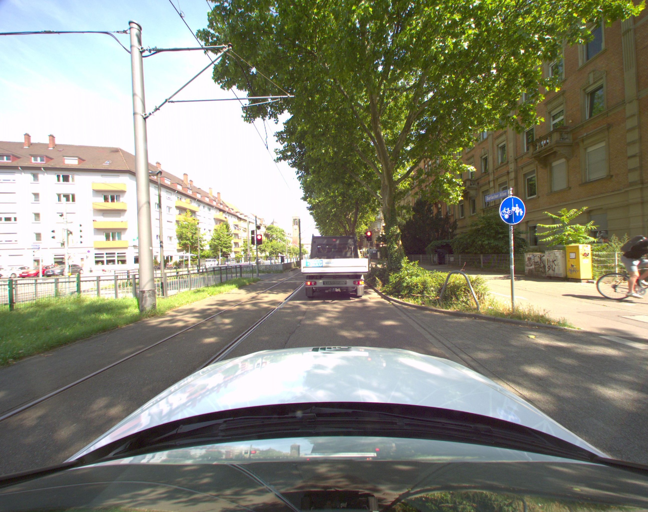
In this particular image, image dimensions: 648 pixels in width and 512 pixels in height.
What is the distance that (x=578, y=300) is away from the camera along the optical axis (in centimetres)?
646

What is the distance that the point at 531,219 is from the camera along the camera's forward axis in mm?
18475

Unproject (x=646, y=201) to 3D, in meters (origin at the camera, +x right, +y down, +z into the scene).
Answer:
(15.21, -2.52, 11.60)

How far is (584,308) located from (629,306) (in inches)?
39.5

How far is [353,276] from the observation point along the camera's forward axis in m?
8.27

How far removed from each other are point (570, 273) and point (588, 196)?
927 centimetres

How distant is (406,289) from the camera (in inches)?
302

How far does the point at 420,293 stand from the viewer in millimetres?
7019

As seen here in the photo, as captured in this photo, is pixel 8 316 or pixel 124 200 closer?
pixel 8 316

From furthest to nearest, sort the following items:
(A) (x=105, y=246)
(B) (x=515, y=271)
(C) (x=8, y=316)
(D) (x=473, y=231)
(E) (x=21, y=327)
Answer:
1. (A) (x=105, y=246)
2. (D) (x=473, y=231)
3. (B) (x=515, y=271)
4. (C) (x=8, y=316)
5. (E) (x=21, y=327)

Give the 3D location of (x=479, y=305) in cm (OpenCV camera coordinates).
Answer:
(360, 120, 577)

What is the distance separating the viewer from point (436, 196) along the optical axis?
43.5ft

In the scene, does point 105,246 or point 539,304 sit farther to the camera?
point 105,246

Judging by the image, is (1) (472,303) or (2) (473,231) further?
(2) (473,231)

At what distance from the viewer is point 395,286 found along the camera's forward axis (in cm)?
849

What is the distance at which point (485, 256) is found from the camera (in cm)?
1622

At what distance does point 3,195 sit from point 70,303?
48188 millimetres

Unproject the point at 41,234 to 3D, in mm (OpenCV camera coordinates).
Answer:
(-41769, -2859, 35257)

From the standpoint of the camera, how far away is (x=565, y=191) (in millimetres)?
15669

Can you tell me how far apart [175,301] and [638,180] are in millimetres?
21024

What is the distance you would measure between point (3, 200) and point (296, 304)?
53.6 meters

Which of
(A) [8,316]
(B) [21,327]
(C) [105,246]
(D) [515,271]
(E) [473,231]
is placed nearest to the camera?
(B) [21,327]

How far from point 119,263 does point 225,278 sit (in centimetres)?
3603
